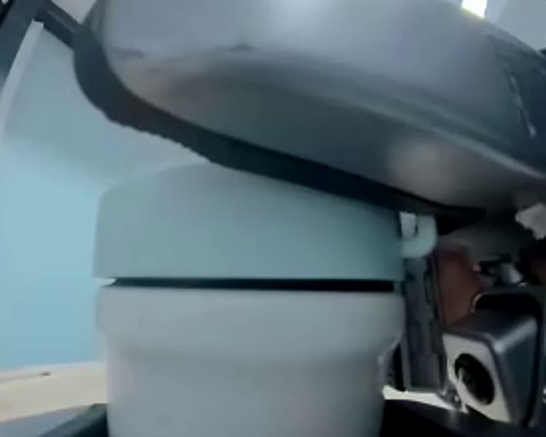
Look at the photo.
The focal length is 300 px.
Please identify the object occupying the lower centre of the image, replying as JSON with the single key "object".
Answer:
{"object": "pale cylindrical container with a lid"}
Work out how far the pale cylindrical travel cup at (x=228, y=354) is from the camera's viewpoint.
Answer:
0.069 m
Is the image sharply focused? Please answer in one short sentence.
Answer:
No, the image is rather soft and blurry.
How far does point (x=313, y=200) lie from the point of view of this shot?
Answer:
0.080 m
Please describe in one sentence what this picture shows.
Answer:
The picture is a close-up of a pale, lidded cylindrical container beneath a large, smooth grey rounded object, with dark items crowded at the right and a light blue surface at the left.
